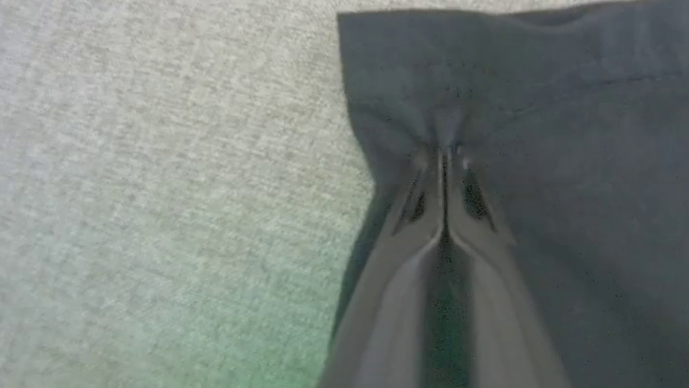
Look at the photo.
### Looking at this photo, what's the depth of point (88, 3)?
14.9 cm.

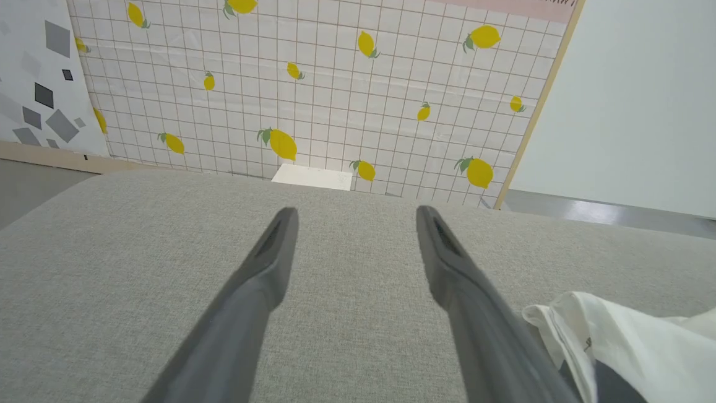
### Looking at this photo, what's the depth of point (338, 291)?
25.8 cm.

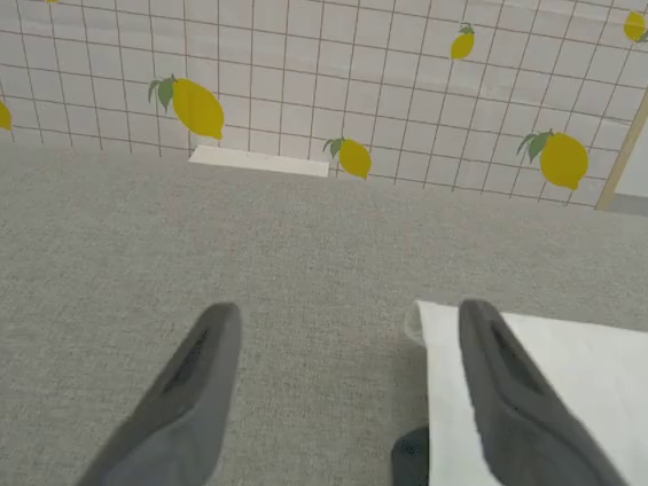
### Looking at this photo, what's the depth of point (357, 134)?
93.1 cm.

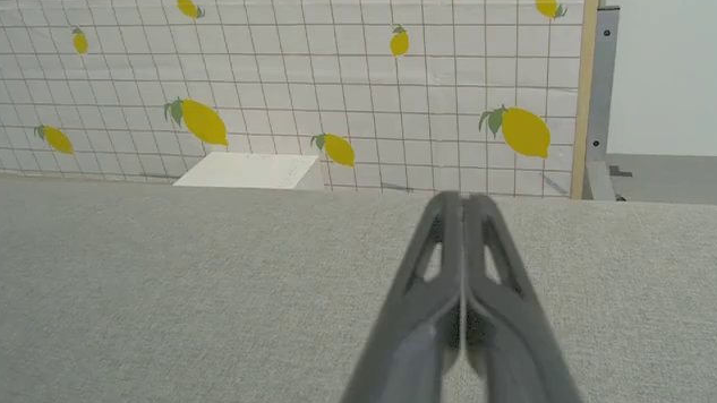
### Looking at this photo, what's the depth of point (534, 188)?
94.7 cm.

